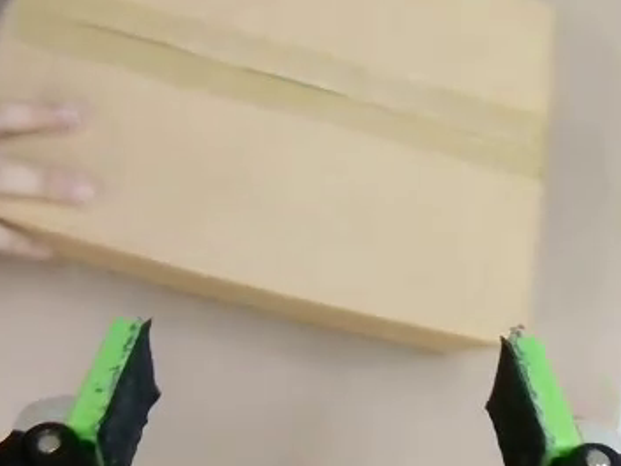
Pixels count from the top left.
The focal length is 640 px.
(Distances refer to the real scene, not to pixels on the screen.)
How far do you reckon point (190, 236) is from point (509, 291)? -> 7.4 inches
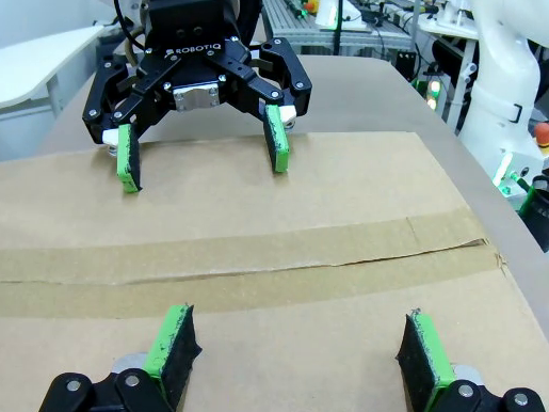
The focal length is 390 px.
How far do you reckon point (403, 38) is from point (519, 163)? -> 43.2 inches
